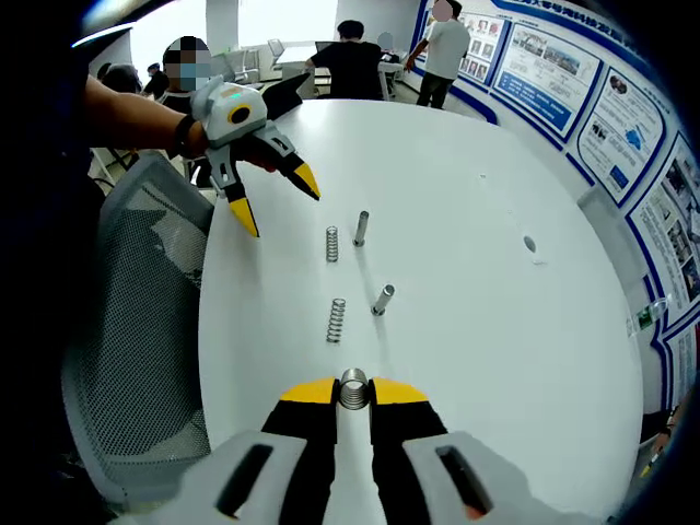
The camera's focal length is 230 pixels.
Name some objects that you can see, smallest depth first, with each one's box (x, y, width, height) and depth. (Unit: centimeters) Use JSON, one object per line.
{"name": "metal bolt", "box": [371, 284, 24, 32], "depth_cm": 26.1}
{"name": "metal bolt", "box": [353, 211, 17, 36], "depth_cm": 31.5}

